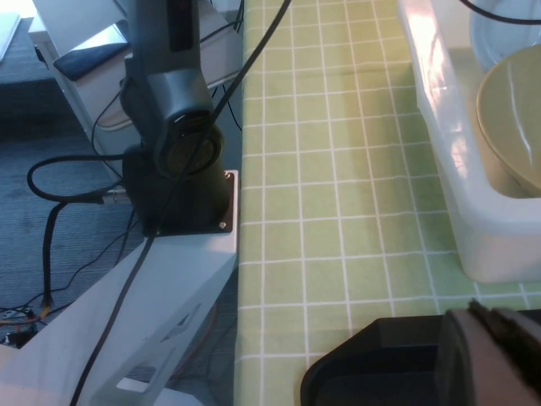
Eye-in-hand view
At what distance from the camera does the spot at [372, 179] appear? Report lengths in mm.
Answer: Depth: 534 mm.
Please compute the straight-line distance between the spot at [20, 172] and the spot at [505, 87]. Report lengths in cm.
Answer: ~151.8 cm
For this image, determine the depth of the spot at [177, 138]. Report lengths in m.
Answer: Close to 0.420 m.
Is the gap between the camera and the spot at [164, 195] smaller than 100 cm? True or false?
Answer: True.
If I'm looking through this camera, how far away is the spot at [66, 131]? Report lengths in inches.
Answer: I'd say 67.6 in.
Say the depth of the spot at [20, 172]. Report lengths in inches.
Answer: About 64.2 in from the camera.
